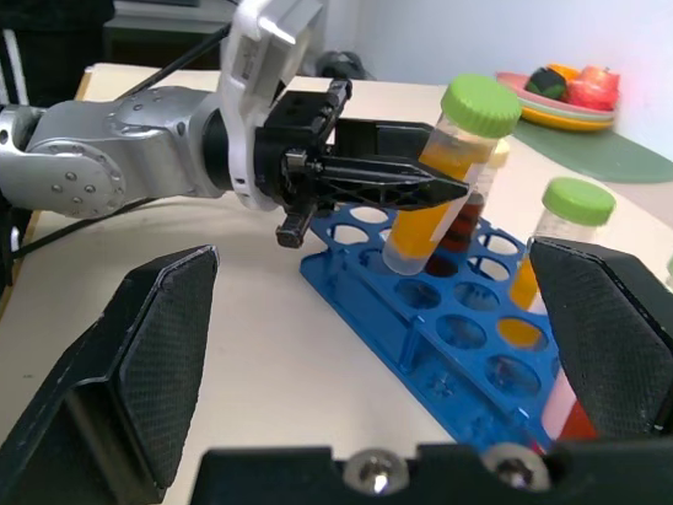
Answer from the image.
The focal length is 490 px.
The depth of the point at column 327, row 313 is 0.32 m.
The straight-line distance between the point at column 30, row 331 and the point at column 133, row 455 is 0.24 m.
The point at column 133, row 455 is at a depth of 0.07 m.
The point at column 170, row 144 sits 0.25 m from the camera.
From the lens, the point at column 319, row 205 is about 0.26 m away.
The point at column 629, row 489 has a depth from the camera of 0.04 m.
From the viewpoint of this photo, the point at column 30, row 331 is 0.26 m away.
